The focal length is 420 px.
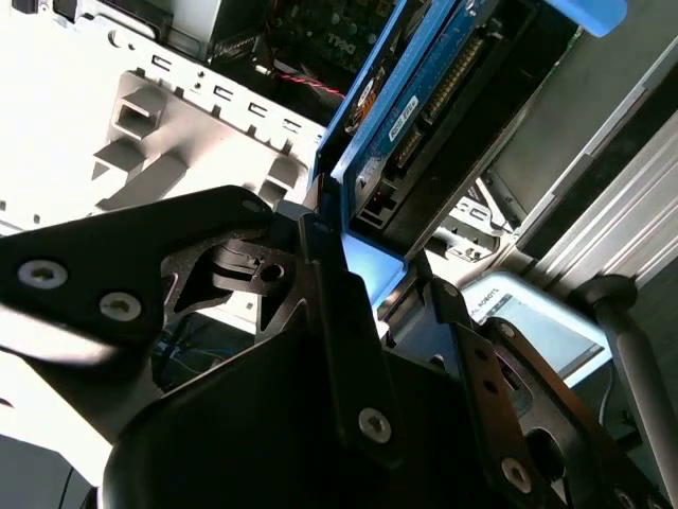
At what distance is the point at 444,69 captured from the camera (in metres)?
0.12

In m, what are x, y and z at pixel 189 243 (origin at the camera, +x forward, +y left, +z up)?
(0.087, 0.031, 0.002)

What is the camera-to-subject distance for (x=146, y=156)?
445 millimetres

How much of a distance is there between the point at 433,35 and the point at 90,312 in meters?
0.11

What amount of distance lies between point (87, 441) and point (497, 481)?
0.06m

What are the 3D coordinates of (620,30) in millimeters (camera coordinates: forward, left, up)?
(296, -201, 158)

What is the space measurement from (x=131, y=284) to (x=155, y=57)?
21.5 cm

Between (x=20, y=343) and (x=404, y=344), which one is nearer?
(x=20, y=343)

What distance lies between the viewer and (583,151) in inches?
10.17

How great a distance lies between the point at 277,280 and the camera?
4.56 inches

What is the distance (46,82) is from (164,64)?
26.7cm

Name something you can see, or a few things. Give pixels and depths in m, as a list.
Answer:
- disk (429, 101): 0.119 m

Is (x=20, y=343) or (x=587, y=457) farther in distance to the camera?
(x=587, y=457)

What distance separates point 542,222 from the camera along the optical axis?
28.0 cm

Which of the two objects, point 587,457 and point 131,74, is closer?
point 587,457

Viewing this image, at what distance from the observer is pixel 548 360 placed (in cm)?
54.3

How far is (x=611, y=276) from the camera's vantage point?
50.1 centimetres

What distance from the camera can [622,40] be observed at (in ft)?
0.93
